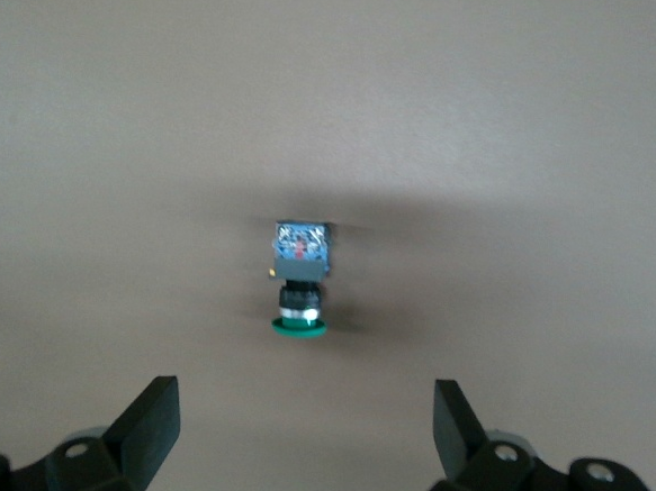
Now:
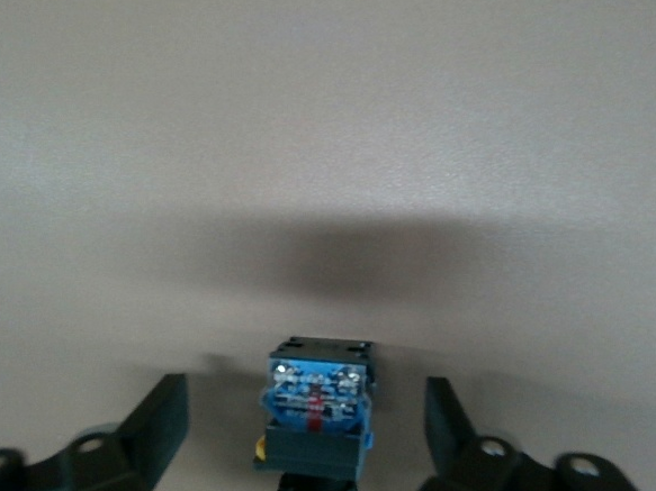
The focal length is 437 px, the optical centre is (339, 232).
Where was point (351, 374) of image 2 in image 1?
[317, 231]
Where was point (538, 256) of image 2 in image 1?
[411, 175]
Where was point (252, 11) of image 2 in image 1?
[262, 39]
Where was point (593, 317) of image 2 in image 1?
[438, 206]
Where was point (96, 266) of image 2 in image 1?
[175, 181]
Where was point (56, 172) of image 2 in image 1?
[151, 128]
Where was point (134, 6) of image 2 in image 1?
[195, 33]
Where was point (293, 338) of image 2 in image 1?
[285, 218]
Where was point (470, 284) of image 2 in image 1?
[377, 190]
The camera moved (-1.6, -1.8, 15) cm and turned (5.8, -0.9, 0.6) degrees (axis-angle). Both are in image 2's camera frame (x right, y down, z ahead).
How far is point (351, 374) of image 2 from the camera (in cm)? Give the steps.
In image 1: (317, 231)
Lens distortion: small
Corrected for the turn = (317, 231) rotated by (-5.8, 0.9, -0.6) degrees = (324, 276)
Parallax in y = 276 - 374 = -98 px
Pixels from centre = 276 - 232 = 44 px
Depth = (focal length * move down - pixels from centre * move ahead) / parallax = (437 * (-1.8) - 44 * 15) / (-98) = (-786.6 - 660) / (-98) = -1446.6 / (-98) = 14.8 cm
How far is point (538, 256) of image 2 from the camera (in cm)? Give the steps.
In image 1: (411, 175)
Lens distortion: small
Corrected for the turn = (411, 175) rotated by (-5.8, 0.9, -0.6) degrees = (417, 219)
Parallax in x = 417 - 538 = -121 px
Pixels from centre = 417 - 339 = 78 px
Depth = (focal length * move right - pixels from centre * move ahead) / parallax = (437 * (-1.6) - 78 * 15) / (-121) = (-699.2 - 1170) / (-121) = -1869.2 / (-121) = 15.4 cm
